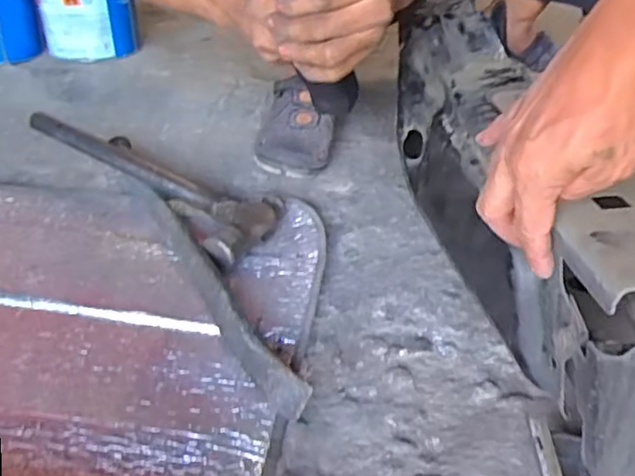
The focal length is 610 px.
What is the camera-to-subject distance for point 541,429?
0.42 metres

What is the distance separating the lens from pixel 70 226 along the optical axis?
0.70 meters

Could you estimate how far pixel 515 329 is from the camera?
0.44m

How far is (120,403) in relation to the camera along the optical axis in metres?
0.49

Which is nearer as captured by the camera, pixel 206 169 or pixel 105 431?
pixel 105 431

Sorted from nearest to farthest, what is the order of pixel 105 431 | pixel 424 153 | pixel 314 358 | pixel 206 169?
1. pixel 105 431
2. pixel 314 358
3. pixel 424 153
4. pixel 206 169

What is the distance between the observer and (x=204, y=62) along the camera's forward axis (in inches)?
42.08

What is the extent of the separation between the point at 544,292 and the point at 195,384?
28.6 cm

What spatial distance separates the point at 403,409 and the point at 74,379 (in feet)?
0.90

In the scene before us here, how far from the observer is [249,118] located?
939mm

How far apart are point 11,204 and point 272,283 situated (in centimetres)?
35.0

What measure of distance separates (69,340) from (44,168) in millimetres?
360

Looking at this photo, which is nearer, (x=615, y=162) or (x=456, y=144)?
(x=615, y=162)

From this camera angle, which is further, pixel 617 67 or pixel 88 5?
pixel 88 5

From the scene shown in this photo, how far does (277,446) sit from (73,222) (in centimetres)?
39.0

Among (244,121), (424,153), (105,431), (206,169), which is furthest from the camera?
(244,121)

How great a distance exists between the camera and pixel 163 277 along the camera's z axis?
0.62 metres

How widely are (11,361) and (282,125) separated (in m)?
0.47

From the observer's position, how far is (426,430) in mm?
488

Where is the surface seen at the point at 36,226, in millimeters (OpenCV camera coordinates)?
(-318, -13, 692)

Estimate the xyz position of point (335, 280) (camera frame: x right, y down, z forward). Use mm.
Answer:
(19, 44, 643)

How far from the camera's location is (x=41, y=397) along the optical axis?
1.606 feet

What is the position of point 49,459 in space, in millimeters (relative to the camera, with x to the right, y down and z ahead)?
(-193, 160, 442)
